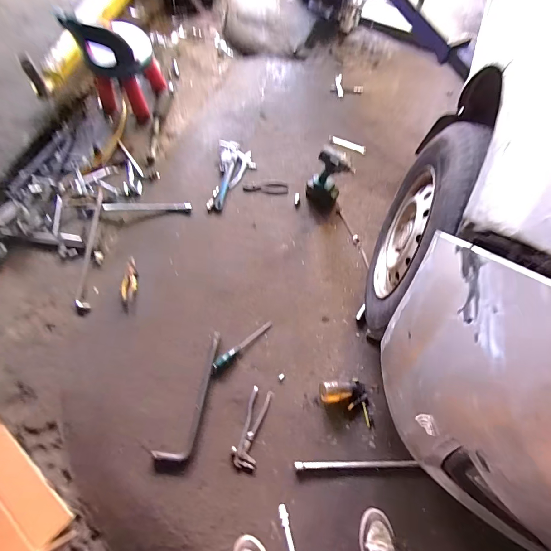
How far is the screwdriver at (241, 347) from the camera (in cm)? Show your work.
Edges: (213, 371), (271, 321)
Real span across the line of sight ≈ 27.6 cm
Span in pixels = sqrt((271 - 213)^2 + (371 - 321)^2) = 77 px
Focal length ≈ 330 px
Depth = focal length * real span / span in pixels = 330 * 27.6 / 77 = 118.3 cm
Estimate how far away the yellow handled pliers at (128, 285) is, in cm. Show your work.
Edges: (133, 258), (125, 313)
Real span across the line of sight ≈ 21.6 cm
Span in pixels = sqrt((133 - 125)^2 + (313 - 258)^2) = 56 px
Depth = focal length * real span / span in pixels = 330 * 21.6 / 56 = 127.3 cm
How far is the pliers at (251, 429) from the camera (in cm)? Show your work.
Edges: (257, 386), (238, 471)
Real span across the line of sight ≈ 29.0 cm
Span in pixels = sqrt((257 - 238)^2 + (471 - 386)^2) = 87 px
Depth = focal length * real span / span in pixels = 330 * 29.0 / 87 = 110.0 cm
